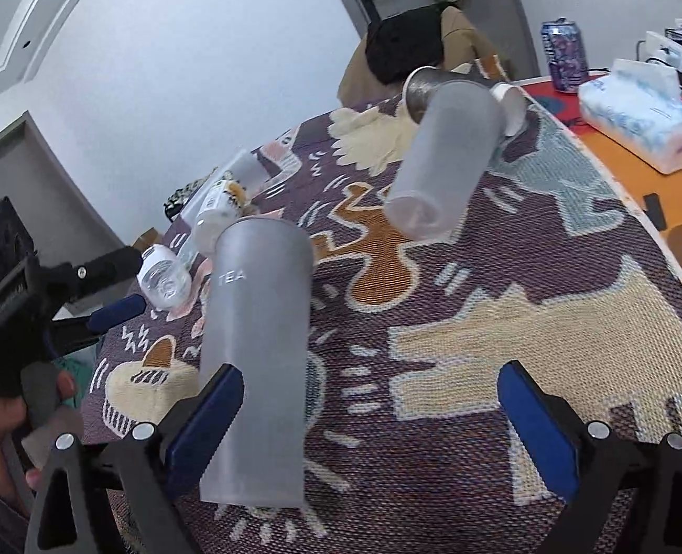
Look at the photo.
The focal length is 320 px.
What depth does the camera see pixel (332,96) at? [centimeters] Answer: about 160.6cm
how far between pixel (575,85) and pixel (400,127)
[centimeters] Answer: about 28.2cm
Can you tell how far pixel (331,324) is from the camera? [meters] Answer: about 0.240m
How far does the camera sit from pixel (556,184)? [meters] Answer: about 0.222m
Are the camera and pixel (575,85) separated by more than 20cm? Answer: yes
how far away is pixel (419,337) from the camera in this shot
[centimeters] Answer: about 19.6cm
